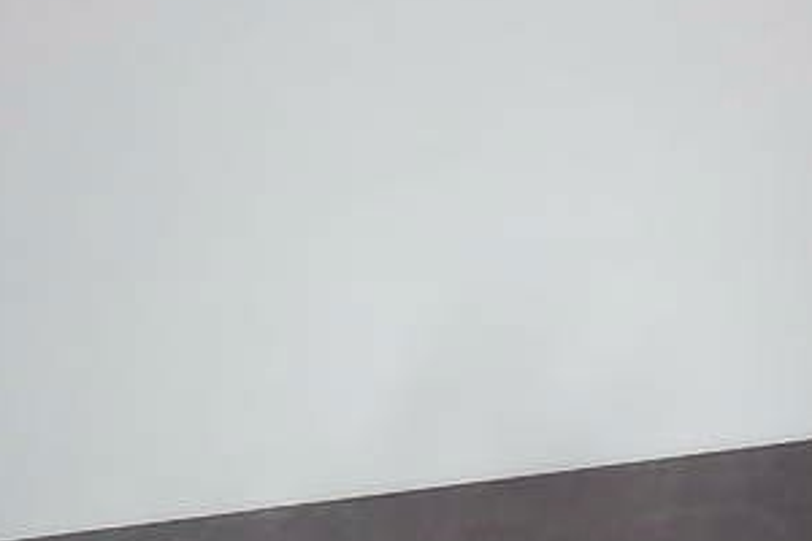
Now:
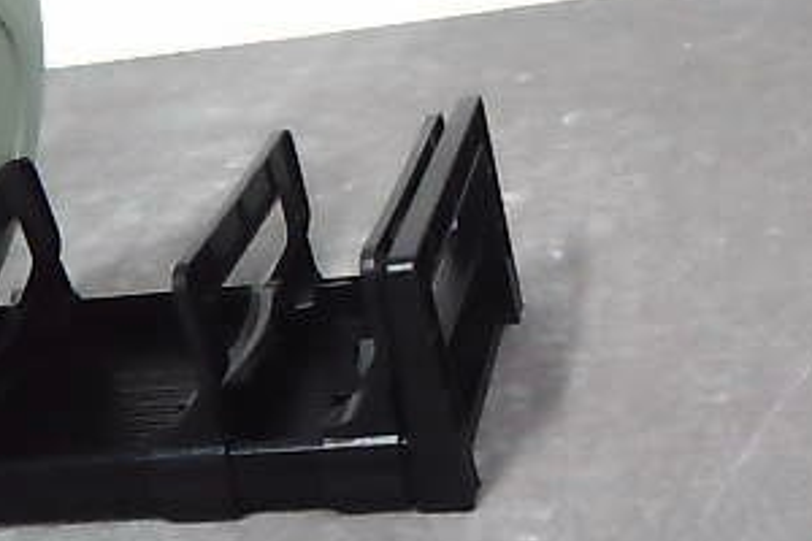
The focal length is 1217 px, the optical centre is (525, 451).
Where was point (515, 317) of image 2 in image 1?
out of view
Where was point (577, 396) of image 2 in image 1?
out of view
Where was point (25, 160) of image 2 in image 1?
out of view
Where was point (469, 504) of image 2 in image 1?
out of view
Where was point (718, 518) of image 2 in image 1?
out of view
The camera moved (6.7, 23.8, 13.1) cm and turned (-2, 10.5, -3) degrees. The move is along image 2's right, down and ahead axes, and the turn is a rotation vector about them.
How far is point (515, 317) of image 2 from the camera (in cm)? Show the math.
In image 1: out of view, so can't triangulate
Depth by eye ≈ 43.2 cm
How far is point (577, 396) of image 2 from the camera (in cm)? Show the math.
In image 1: out of view, so can't triangulate
Depth by eye ≈ 38.8 cm
